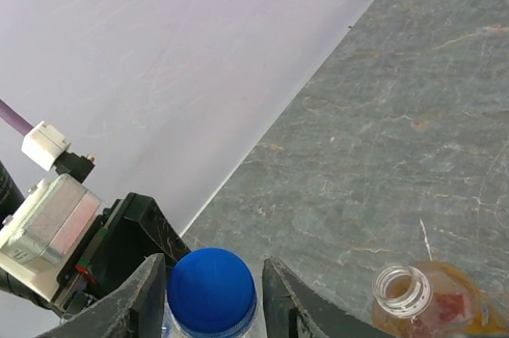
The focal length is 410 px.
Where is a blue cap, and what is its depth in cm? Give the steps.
Position in the image: (211, 283)
Edge pixels: (167, 295), (255, 295)
Span in the image = 255 - 167 = 88 px
Actual span ≈ 2.8 cm
Depth = focal length · actual span / span in the image = 410 · 2.8 / 88 = 13.0 cm
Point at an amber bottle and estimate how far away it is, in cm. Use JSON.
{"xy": [425, 301], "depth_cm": 22.9}
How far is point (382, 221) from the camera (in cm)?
47.1
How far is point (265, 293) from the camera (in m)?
0.138
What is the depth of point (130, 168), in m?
0.724
